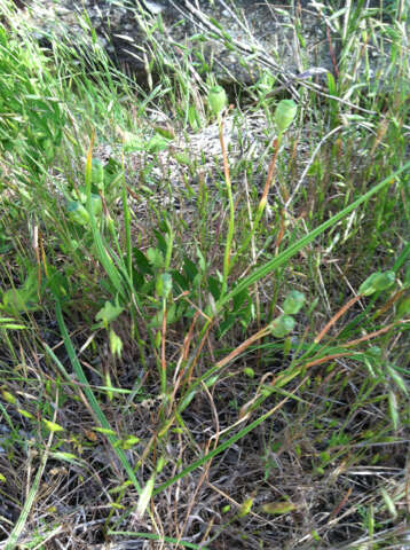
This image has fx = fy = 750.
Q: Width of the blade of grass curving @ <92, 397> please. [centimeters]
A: That'd be about 0.4 cm.
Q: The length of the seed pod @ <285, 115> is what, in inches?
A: Looks like 0.7 in.
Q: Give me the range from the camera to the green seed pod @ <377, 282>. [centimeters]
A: The green seed pod @ <377, 282> sits about 38.8 cm away.
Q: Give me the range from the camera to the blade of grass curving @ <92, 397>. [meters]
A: Somewhere near 0.429 m.
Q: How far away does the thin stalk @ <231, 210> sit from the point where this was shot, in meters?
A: Roughly 0.397 m.
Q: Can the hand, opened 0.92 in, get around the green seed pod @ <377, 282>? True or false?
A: True.
